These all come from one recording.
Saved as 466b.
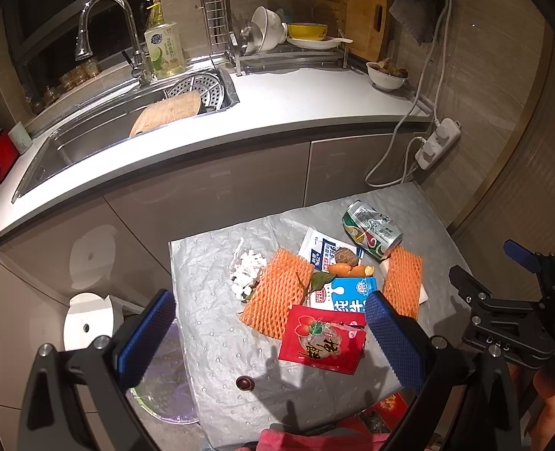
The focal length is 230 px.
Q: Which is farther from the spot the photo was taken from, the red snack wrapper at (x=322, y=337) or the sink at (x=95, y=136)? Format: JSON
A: {"value": "sink"}
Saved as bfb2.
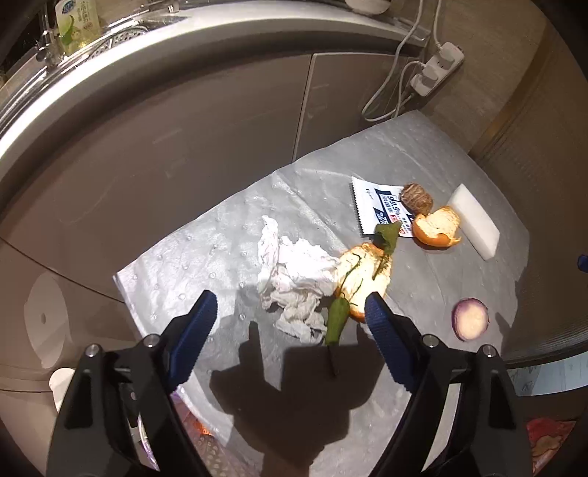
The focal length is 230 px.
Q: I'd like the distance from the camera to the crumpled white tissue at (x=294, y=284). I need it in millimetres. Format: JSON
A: {"value_mm": 162}
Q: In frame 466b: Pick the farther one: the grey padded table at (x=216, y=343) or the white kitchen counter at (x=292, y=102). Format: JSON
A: {"value": "white kitchen counter"}
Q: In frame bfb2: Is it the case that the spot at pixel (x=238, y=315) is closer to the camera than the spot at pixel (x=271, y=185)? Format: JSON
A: {"value": true}
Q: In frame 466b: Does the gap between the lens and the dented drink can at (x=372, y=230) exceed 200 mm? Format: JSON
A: {"value": true}
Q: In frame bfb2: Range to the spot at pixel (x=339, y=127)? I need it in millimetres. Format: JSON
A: {"value_mm": 408}
